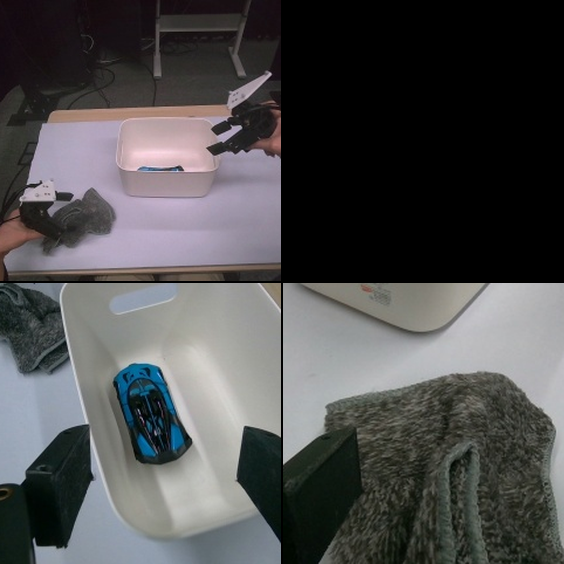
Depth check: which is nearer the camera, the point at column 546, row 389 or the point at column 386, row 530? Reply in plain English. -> Depth-wise, of the point at column 546, row 389 and the point at column 386, row 530, the nearer is the point at column 386, row 530.
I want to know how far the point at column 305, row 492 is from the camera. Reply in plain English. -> Looking through the camera, the point at column 305, row 492 is about 7 cm away.
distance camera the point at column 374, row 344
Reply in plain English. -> The distance between the camera and the point at column 374, row 344 comes out to 24 cm.
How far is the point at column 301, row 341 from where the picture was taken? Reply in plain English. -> Looking through the camera, the point at column 301, row 341 is about 24 cm away.
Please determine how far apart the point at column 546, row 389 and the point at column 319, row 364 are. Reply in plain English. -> As the crow flies, the point at column 546, row 389 to the point at column 319, row 364 is 17 cm.
